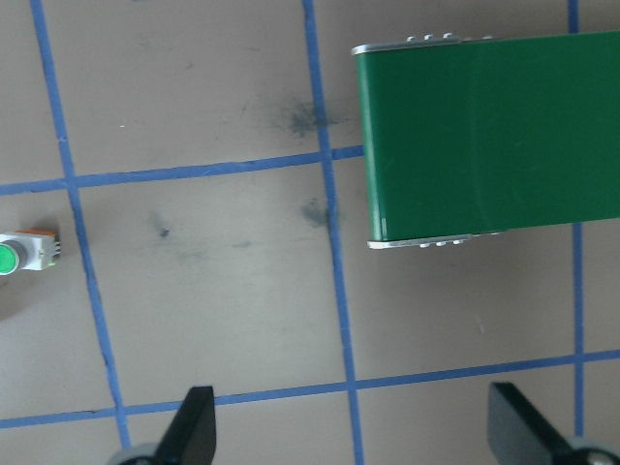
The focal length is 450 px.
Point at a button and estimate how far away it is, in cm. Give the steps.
Position in the image: (24, 254)
Edges: (26, 231), (31, 271)
Apparent size = √((31 − 26)² + (271 − 231)²) = 40 px
Real size ≈ 3.6 cm
Distance from the camera = focal length × real size ÷ apparent size = 450 × 3.6 ÷ 40 = 40.5 cm
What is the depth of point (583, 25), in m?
0.413
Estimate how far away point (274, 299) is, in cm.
44.8
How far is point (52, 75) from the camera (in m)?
0.407
